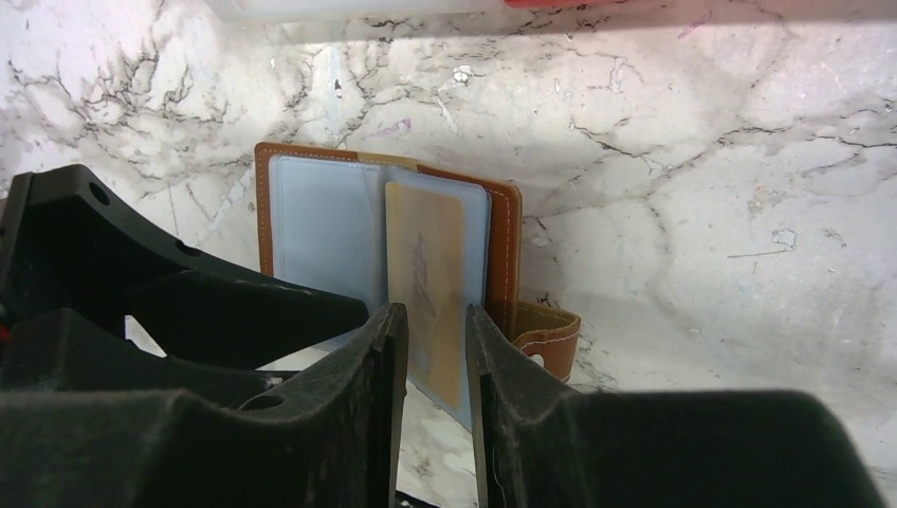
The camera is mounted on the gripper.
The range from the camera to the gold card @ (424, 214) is 16.8 centimeters.
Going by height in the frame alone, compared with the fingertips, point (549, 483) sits lower.
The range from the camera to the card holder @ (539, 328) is 15.3 centimeters.
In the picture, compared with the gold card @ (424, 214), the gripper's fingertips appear lower.
